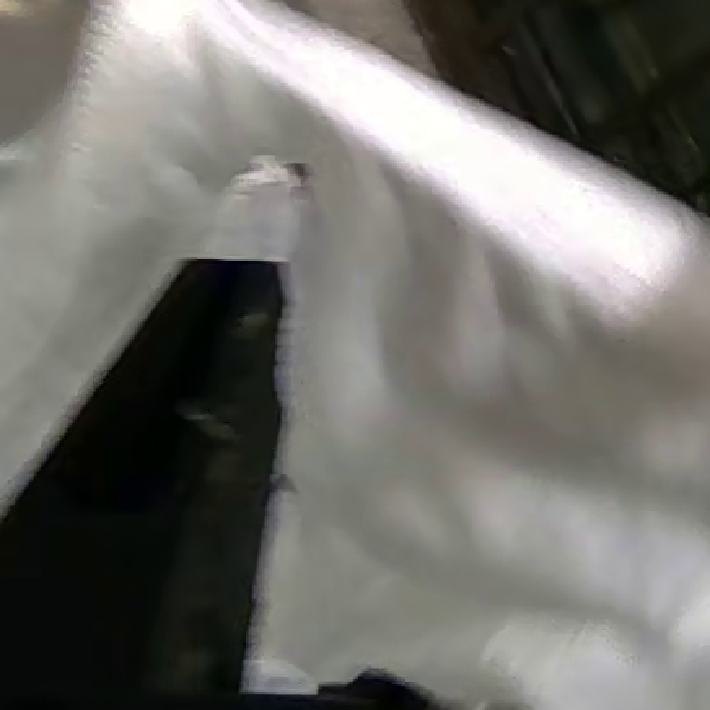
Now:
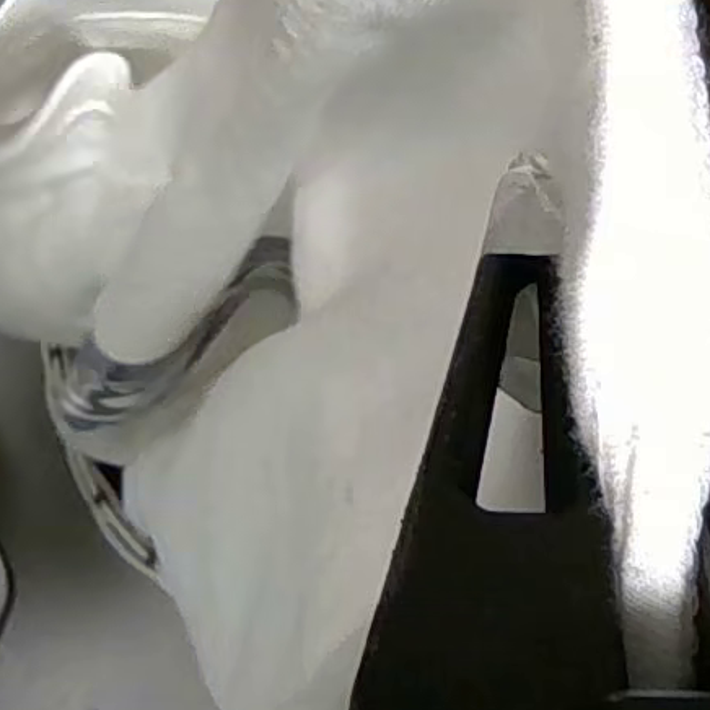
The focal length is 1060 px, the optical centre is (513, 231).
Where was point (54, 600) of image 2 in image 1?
out of view
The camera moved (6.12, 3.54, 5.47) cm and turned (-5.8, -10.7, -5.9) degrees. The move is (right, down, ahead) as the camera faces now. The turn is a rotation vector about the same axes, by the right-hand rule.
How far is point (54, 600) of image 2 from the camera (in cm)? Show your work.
Same point in image 1: out of view, so can't triangulate
Depth by eye ≈ 83.0 cm
